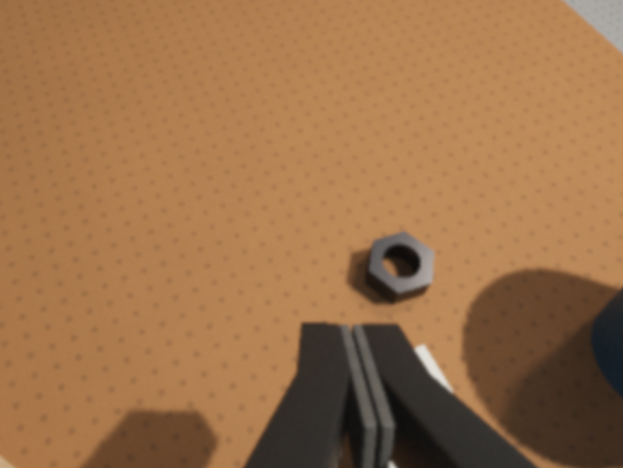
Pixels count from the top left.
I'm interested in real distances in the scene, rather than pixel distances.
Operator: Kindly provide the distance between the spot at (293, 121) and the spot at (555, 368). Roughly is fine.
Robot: 165 millimetres.
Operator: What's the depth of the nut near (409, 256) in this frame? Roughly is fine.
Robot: 234 millimetres.
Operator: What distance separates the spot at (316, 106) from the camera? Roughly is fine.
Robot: 281 millimetres.
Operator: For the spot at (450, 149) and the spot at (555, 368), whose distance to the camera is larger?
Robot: The spot at (450, 149).
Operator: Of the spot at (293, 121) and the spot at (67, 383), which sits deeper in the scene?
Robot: The spot at (293, 121).
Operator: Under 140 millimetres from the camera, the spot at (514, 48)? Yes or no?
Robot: No.
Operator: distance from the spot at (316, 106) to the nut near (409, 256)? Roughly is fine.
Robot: 100 millimetres.
